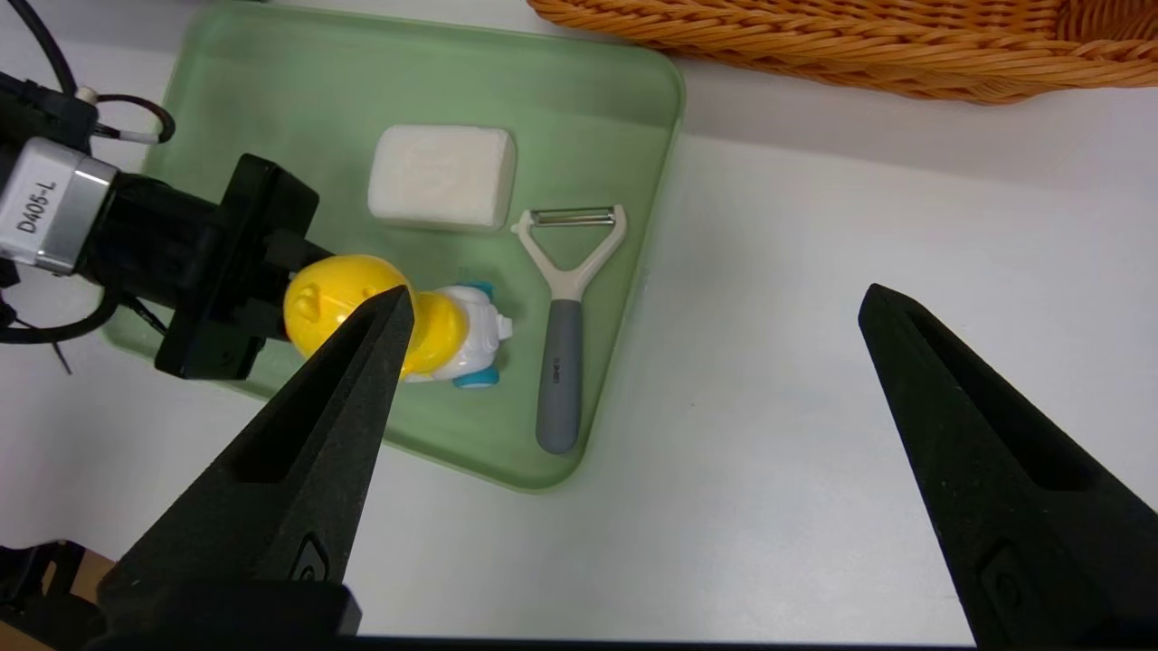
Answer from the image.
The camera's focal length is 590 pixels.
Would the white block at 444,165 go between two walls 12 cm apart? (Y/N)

Y.

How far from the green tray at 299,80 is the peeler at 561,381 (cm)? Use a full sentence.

The direct distance between the peeler at 561,381 and the green tray at 299,80 works out to 29.7 cm.

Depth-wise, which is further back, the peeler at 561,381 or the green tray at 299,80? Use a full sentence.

Of the peeler at 561,381 and the green tray at 299,80, the camera is farther from the green tray.

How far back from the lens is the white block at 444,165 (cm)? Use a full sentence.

From the lens, the white block at 444,165 is about 34.8 cm away.

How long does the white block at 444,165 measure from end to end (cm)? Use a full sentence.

Measured along its longest side, the white block at 444,165 is about 8.8 cm.

